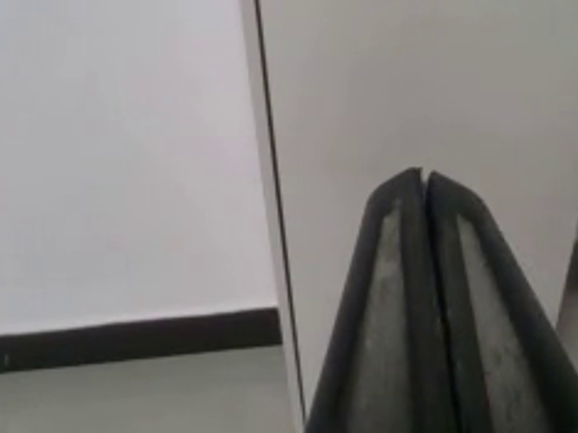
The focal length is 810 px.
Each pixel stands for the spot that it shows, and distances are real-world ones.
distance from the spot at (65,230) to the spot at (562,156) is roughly 56.1 cm
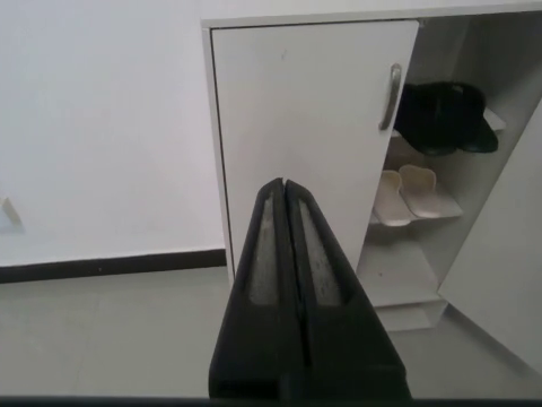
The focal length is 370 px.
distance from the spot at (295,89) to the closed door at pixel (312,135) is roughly 6.7 cm
